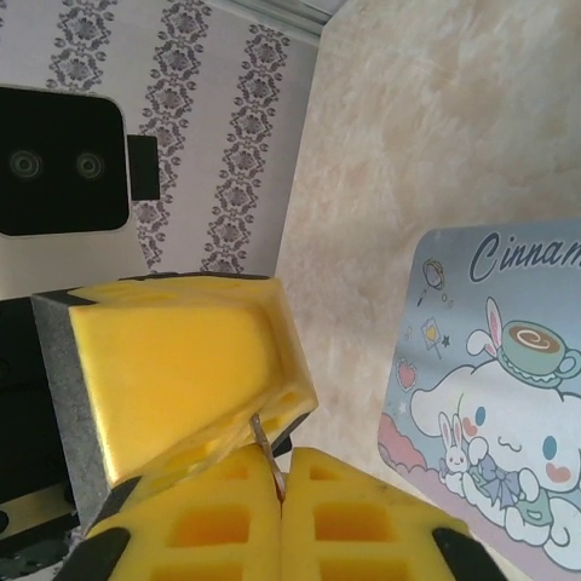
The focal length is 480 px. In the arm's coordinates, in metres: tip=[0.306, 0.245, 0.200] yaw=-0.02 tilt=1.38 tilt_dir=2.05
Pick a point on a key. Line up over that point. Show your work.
Key: at (266, 448)
Where the gripper would land: (284, 475)
Gap right in the image ≈ 0.006 m (as if seen from straight overhead; perspective puts the point's pixel left of the landing spot)
Gap up in the image ≈ 0.003 m
Image right, in the arm's axes = (cos(yaw), sin(yaw)) = (cos(-0.02), sin(-0.02)) = (1.000, -0.020)
Image up, in the arm's axes = (-sin(yaw), cos(yaw)) = (0.020, 1.000)
Move = gap right · image right + gap up · image up = 0.006 · (1.000, -0.020) + 0.003 · (0.020, 1.000) = (0.006, 0.003) m
Target = tip + move = (0.306, 0.245) + (0.006, 0.003) = (0.312, 0.248) m
Length of the move = √(0.006² + 0.003²) = 0.007 m
Lined up before the move (within 0.02 m)? 0.007 < 0.02, so yes
